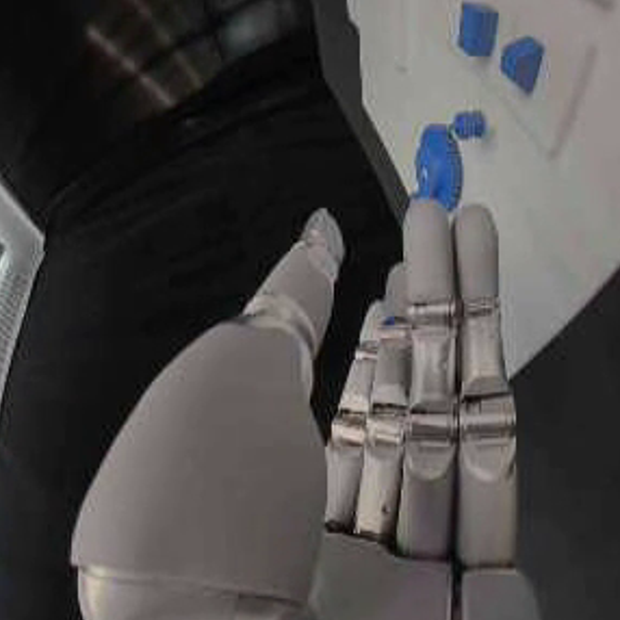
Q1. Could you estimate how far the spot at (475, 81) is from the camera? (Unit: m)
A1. about 0.16 m

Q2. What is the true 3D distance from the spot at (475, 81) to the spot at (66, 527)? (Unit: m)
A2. about 1.33 m

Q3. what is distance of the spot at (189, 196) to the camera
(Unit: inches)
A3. about 47 in

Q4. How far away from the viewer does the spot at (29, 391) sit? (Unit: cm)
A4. about 98 cm

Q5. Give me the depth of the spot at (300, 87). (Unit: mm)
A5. about 1238 mm

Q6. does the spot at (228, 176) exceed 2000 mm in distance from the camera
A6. no

